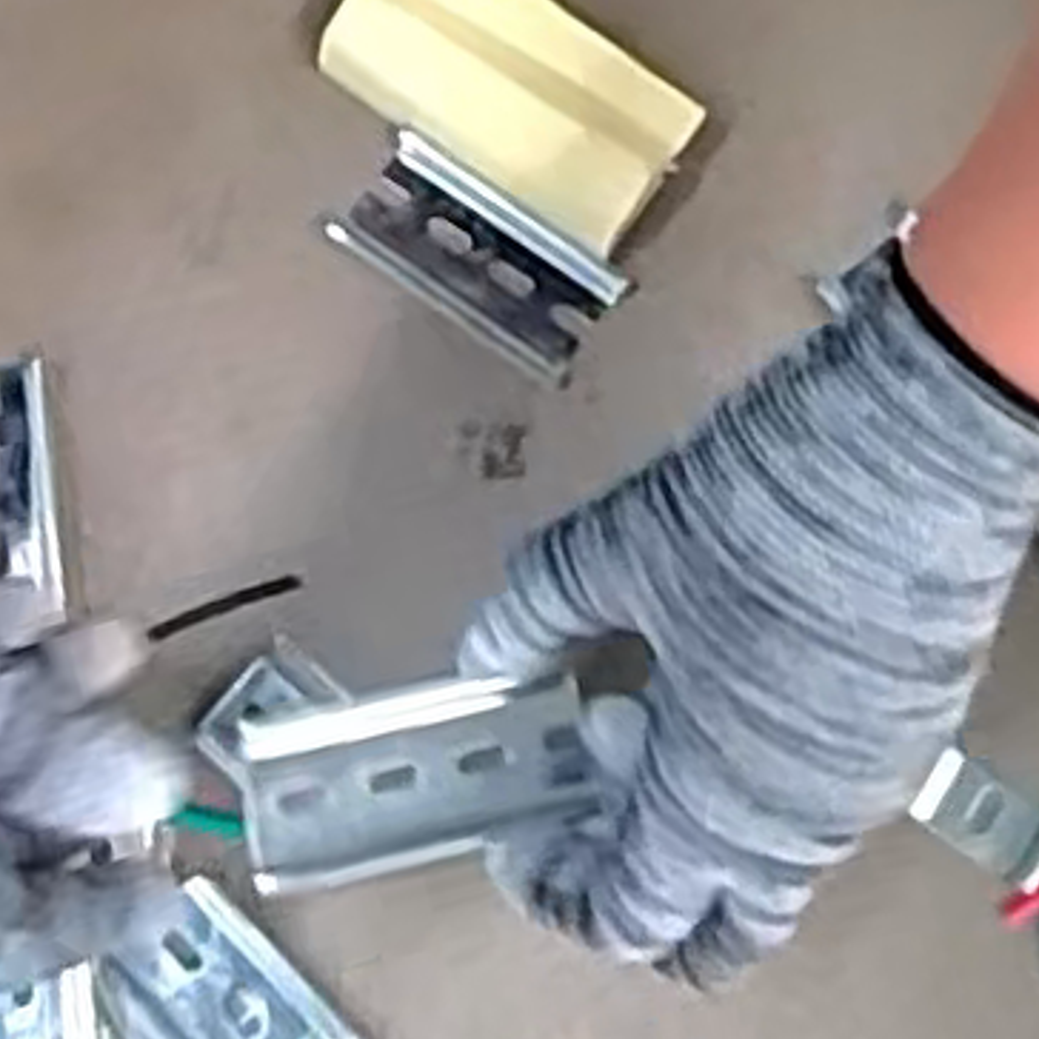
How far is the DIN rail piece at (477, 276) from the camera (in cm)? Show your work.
Opposite edges: (364, 188), (589, 334)
Physical span ~ 7.0 cm
Span in pixels = sqrt((589 - 364)**2 + (334 - 188)**2) = 268 px
Focal length ~ 1820 px
Depth = focal length * physical span / span in pixels = 1820 * 7.0 / 268 = 47.5 cm
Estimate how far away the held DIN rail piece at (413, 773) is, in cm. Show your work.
Opposite edges: (238, 814), (584, 744)
Physical span ~ 7.7 cm
Span in pixels = sqrt((584 - 238)**2 + (814 - 744)**2) = 353 px
Depth = focal length * physical span / span in pixels = 1820 * 7.7 / 353 = 39.7 cm
